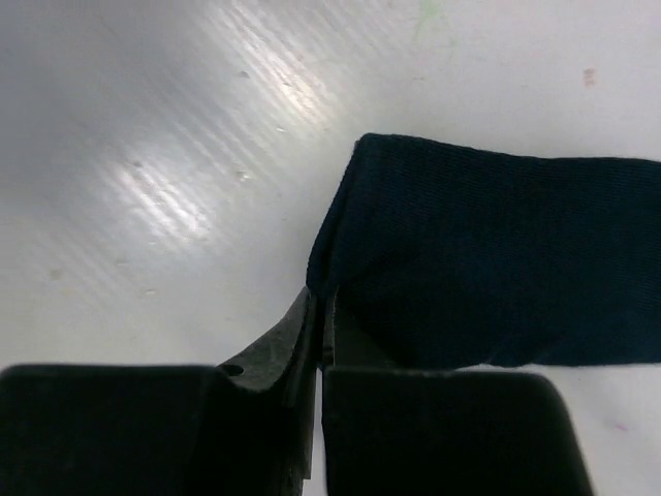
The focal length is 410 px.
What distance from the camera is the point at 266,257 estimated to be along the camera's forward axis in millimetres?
150

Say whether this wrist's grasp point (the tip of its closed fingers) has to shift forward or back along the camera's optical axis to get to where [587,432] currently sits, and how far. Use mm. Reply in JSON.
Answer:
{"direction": "forward", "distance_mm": 24}

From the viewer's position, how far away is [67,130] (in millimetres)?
138

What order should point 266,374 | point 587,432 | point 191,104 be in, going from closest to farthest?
point 266,374 → point 191,104 → point 587,432

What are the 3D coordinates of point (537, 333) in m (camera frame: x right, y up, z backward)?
(0.077, -0.034, -0.157)

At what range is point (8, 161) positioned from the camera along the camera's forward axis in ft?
0.454

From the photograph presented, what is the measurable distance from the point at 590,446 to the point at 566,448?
7.28 inches

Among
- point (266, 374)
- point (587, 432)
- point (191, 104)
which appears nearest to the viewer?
point (266, 374)

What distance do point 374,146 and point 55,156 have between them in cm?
11.1

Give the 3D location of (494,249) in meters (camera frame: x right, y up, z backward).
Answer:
(0.058, -0.001, -0.150)

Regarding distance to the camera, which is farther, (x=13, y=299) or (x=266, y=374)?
(x=13, y=299)

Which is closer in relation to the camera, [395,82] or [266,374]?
[266,374]

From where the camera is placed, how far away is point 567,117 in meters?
0.149

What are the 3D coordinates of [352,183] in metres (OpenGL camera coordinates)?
(0.005, 0.022, -0.144)

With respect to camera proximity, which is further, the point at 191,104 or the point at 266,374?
the point at 191,104

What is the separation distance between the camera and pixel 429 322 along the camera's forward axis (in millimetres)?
154

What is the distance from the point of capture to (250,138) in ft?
0.468

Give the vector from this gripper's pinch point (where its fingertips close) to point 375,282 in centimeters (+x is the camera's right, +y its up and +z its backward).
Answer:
(1.9, 0.5, -0.1)

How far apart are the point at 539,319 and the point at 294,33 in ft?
0.453

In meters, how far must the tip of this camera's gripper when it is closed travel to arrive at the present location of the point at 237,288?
0.033

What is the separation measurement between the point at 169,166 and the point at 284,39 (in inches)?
2.33

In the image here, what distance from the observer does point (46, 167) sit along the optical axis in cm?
14.0

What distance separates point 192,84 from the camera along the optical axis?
0.454 feet

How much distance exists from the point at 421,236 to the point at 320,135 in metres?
0.051

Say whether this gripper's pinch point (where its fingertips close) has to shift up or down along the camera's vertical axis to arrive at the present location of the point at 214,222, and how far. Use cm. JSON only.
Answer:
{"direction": "up", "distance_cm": 2.7}

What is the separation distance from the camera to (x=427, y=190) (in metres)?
0.144

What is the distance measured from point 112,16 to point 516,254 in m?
0.163
